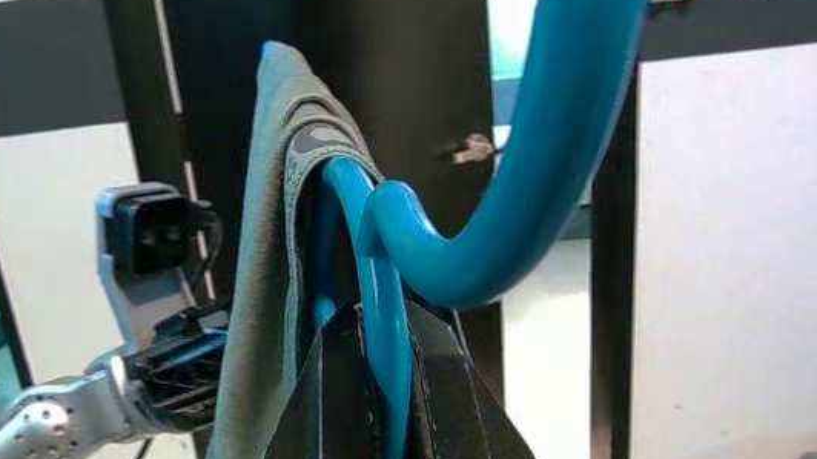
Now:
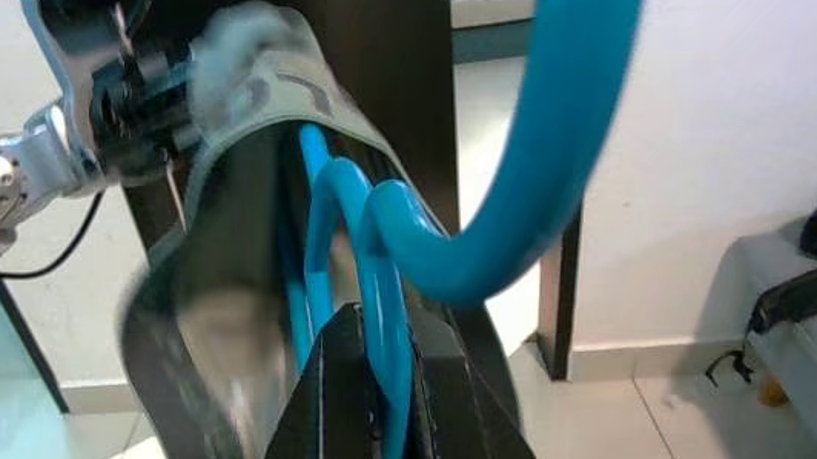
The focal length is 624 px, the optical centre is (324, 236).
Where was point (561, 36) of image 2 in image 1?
on the gripper
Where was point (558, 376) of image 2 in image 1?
out of view
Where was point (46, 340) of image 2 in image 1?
out of view
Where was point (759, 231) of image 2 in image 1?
out of view
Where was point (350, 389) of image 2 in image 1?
on the gripper
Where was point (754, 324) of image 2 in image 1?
out of view
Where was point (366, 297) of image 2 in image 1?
on the gripper
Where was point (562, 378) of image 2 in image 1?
out of view
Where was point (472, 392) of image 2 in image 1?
on the gripper
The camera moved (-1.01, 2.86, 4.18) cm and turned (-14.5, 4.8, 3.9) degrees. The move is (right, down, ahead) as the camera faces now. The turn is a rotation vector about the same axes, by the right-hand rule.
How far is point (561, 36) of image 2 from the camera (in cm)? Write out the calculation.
In image 1: it moves with the camera, so can't triangulate
Estimated depth ≈ 6.0 cm
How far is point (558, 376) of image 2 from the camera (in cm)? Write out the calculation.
In image 1: out of view, so can't triangulate
Estimated depth ≈ 120.7 cm
